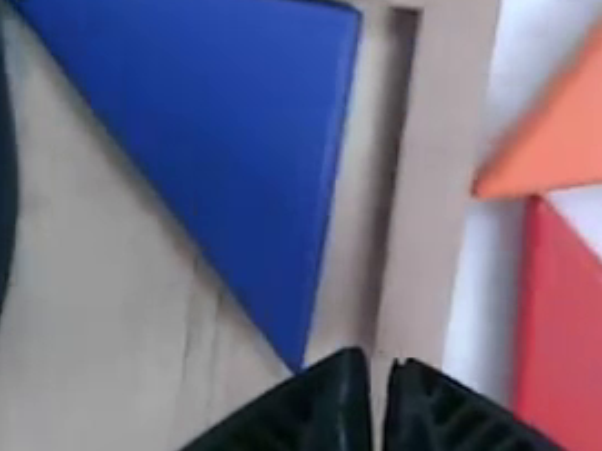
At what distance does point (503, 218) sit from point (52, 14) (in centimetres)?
6.4

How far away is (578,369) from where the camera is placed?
13.1cm

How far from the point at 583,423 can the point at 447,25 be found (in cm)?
5.6

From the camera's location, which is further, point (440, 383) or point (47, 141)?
point (47, 141)

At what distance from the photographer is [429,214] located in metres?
0.131

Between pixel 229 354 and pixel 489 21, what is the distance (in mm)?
59

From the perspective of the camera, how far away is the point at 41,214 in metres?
0.145

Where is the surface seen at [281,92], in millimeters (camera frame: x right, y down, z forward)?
(-2, -17, 128)

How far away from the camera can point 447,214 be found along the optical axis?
13.1cm

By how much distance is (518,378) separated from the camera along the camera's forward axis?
0.437 ft

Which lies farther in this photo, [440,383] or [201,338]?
[201,338]

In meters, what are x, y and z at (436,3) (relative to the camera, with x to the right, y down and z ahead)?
(0.017, -0.027, 0.123)

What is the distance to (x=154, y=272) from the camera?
0.472 feet

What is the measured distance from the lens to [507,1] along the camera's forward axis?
130mm

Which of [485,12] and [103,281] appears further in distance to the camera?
[103,281]

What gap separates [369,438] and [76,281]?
0.049m

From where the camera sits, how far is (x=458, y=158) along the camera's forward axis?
0.422 ft

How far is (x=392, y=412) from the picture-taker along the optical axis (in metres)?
0.122

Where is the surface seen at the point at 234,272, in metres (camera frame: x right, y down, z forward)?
(-0.009, 0.006, 0.136)

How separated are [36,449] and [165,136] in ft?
0.178
